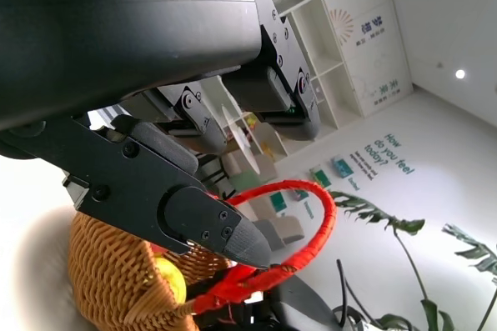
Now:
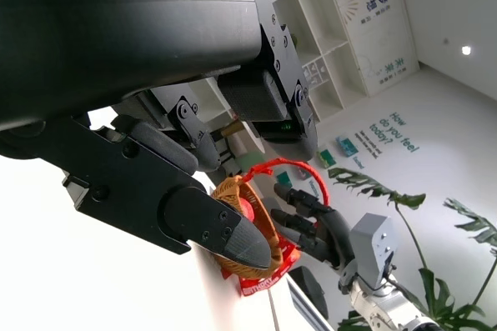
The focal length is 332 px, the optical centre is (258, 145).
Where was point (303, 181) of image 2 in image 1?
[298, 202]
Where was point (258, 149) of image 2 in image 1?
[253, 169]
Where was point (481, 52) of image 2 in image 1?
[476, 76]
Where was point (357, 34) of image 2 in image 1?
[352, 56]
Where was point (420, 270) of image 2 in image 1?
[422, 302]
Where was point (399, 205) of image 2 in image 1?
[398, 231]
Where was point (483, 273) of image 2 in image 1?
[483, 301]
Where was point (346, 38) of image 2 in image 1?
[341, 59]
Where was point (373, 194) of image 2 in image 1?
[371, 220]
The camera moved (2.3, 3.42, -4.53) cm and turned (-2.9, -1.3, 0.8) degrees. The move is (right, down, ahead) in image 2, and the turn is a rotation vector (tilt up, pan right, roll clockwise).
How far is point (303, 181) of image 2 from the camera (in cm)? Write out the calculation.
Match in image 1: (298, 202)
Lens distortion: small
Corrected for the turn = (298, 202) rotated by (2.9, 1.3, -0.8) degrees = (306, 184)
Shift in x = 306 − 303 = 3 px, too small to triangulate
Depth ≈ 371.4 cm
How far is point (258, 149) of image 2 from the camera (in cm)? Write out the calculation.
Match in image 1: (253, 169)
Lens distortion: small
Corrected for the turn = (253, 169) rotated by (2.9, 1.3, -0.8) degrees = (261, 152)
Shift in x = 261 − 258 = 3 px, too small to triangulate
Depth ≈ 327.2 cm
